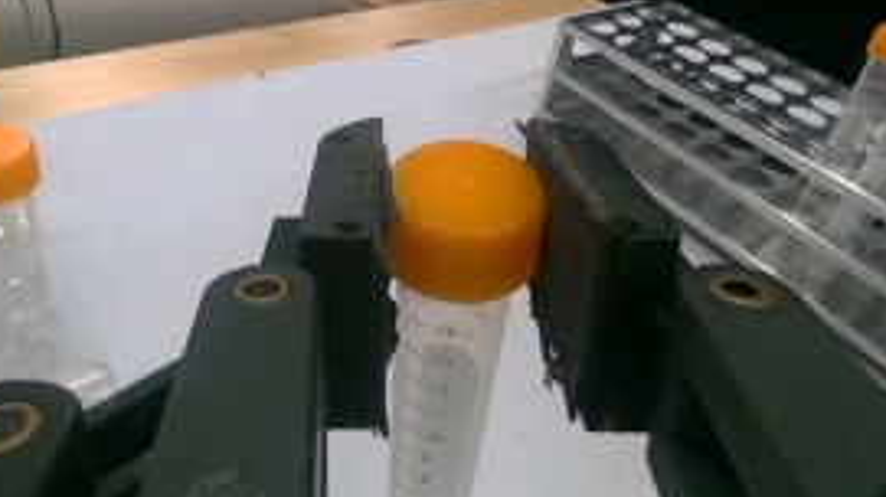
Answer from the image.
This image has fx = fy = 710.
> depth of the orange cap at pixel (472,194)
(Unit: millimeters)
It's roughly 99 mm from the lens.
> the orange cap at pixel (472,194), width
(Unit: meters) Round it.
I'd say 0.02 m.
